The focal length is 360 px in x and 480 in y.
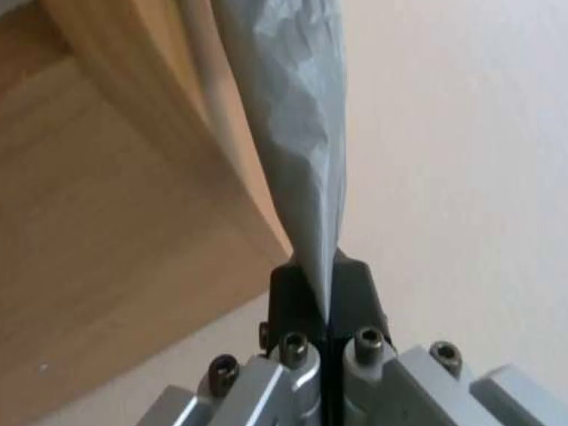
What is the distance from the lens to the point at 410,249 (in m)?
0.353

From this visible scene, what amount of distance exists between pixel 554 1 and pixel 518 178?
0.155 meters

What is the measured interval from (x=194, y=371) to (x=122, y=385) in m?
0.077

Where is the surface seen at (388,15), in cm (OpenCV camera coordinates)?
(11.6, -16.4, 39.8)

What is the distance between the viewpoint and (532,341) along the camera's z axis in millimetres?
326

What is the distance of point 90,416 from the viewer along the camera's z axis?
0.365 m

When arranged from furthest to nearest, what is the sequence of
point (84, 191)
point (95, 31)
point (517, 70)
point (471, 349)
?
point (517, 70) > point (471, 349) > point (84, 191) > point (95, 31)

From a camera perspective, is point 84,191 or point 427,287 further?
point 427,287

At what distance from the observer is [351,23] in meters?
0.402

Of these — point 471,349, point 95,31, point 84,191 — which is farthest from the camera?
point 471,349

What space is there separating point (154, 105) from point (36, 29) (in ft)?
0.082

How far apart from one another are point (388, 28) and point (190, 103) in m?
0.361

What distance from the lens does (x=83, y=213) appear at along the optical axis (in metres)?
0.106

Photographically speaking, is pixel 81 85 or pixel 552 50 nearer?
pixel 81 85

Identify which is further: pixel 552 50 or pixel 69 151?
pixel 552 50

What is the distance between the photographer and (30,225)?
100 millimetres

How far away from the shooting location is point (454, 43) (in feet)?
1.259

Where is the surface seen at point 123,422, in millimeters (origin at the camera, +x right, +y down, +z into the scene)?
(-160, 158, 358)

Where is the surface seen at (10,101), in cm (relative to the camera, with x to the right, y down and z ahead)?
(-5.0, -1.6, 6.7)

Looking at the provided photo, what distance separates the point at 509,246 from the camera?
0.342 meters

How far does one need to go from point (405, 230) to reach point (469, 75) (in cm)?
14.4

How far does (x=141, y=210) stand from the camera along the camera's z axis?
4.73 inches

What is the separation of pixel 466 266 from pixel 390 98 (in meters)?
0.149
